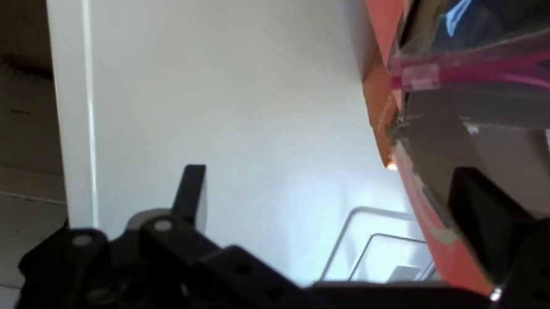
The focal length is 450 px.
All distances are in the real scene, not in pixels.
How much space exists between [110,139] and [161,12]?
17.4 cm

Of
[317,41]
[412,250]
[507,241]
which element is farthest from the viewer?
[412,250]

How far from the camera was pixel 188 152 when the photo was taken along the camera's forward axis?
1.723 feet

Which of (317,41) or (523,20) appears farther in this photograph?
(317,41)

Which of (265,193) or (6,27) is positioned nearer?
(265,193)

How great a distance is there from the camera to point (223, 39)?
434 millimetres

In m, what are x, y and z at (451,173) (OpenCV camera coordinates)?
(0.073, 0.008, 0.196)

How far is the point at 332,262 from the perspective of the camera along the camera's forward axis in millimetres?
645

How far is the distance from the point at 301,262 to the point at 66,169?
339 millimetres

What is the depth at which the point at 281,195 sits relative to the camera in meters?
0.567

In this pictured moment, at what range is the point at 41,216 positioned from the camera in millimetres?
1076

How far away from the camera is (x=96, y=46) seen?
1.436ft

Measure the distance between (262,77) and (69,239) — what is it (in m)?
0.372

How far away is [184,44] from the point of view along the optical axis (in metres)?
0.437

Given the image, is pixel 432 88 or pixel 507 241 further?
pixel 432 88

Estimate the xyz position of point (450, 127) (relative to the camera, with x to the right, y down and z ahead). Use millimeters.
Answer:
(81, -13, 217)

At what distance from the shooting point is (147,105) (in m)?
0.484

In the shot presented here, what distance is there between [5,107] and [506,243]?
151.6 centimetres

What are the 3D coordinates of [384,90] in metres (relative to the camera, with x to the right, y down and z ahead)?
(0.093, -0.054, 0.391)

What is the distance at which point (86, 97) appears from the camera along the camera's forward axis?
0.476m

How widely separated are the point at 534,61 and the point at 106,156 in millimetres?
463

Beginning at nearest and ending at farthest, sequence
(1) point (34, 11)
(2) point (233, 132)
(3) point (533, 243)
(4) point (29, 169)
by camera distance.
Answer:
(3) point (533, 243), (2) point (233, 132), (4) point (29, 169), (1) point (34, 11)

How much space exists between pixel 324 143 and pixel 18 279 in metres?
0.791
